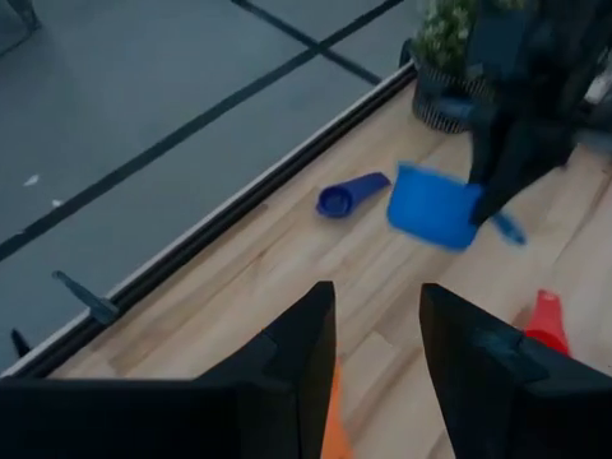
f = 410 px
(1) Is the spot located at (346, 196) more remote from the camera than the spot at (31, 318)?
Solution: No.
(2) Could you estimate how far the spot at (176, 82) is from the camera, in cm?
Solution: 213 cm.
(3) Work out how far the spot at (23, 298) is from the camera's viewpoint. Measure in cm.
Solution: 153 cm.
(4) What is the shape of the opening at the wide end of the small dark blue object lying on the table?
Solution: The opening is round.
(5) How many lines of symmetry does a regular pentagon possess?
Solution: Five lines.
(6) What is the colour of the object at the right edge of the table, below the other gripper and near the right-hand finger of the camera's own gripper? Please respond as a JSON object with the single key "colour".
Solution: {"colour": "red"}
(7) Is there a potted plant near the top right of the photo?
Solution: Yes, there is.
